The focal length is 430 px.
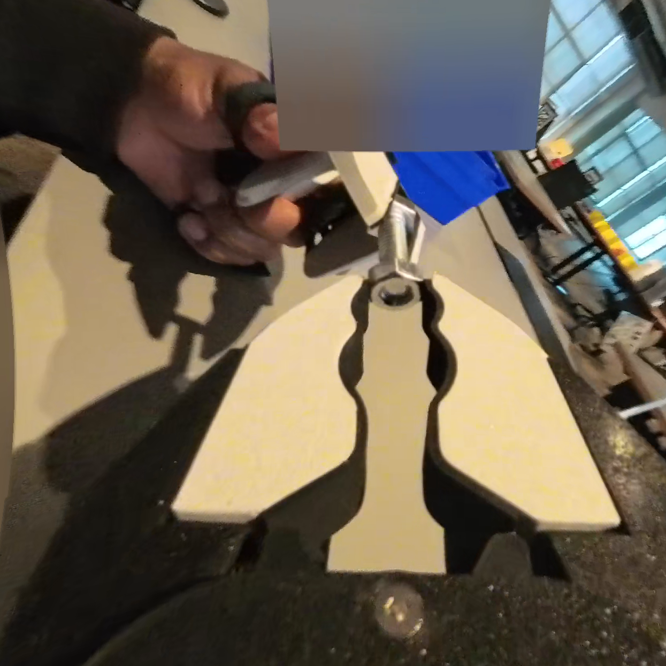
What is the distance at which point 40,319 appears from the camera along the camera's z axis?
0.618ft

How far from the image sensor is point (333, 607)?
51mm

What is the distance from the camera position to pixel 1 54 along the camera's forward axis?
205 millimetres

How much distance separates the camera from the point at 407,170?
51.2cm

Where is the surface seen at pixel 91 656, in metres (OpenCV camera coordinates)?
(-0.026, 0.035, 0.054)

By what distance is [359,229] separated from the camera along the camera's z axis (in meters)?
0.197

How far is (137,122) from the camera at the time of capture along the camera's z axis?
0.219 metres

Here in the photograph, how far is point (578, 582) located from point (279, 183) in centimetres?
14.9

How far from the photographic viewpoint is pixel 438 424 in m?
0.075

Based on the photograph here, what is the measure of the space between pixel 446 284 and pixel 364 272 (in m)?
0.184

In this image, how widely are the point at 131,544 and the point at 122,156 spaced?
0.221 meters

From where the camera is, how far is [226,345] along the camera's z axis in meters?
0.239

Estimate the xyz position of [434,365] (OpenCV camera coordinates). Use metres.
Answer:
(0.025, 0.007, 0.100)

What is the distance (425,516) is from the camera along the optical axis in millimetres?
266

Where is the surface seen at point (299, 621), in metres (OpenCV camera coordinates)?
(-0.003, 0.031, 0.050)

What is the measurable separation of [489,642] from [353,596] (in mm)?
15
